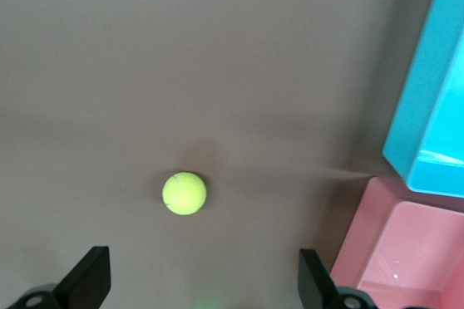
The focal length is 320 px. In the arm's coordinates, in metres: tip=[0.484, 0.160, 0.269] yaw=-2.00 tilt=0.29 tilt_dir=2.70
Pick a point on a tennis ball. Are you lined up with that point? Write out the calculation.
Tennis ball: at (185, 186)
Where the gripper would land: (218, 96)
Gap right in the image ≈ -0.046 m
Gap up in the image ≈ -0.109 m
Image right, in the arm's axes = (cos(yaw), sin(yaw)) = (cos(-2.00), sin(-2.00)) = (-0.416, -0.909)
Image up, in the arm's axes = (-sin(yaw), cos(yaw)) = (0.909, -0.416)
Move = gap right × image right + gap up × image up = -0.046 × (-0.416, -0.909) + (-0.109) × (0.909, -0.416) = (-0.080, 0.087) m
Goal = tip + move = (0.484, 0.160) + (-0.080, 0.087) = (0.404, 0.247) m
Distance to move = √((-0.080)² + 0.087²) = 0.118 m
Lined up (within 0.02 m)? 0.118 ≥ 0.02, so no
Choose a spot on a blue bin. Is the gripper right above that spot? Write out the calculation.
Blue bin: at (437, 147)
Where the gripper would land: (218, 96)
Gap right in the image ≈ 0.318 m
Gap up in the image ≈ -0.081 m
Image right, in the arm's axes = (cos(yaw), sin(yaw)) = (cos(-2.00), sin(-2.00)) = (-0.416, -0.909)
Image up, in the arm's axes = (-sin(yaw), cos(yaw)) = (0.909, -0.416)
Move = gap right × image right + gap up × image up = 0.318 × (-0.416, -0.909) + (-0.081) × (0.909, -0.416) = (-0.206, -0.255) m
Goal = tip + move = (0.484, 0.160) + (-0.206, -0.255) = (0.278, -0.095) m
Distance to move = √((-0.206)² + (-0.255)²) = 0.328 m
Lined up (within 0.02 m)? 0.328 ≥ 0.02, so no
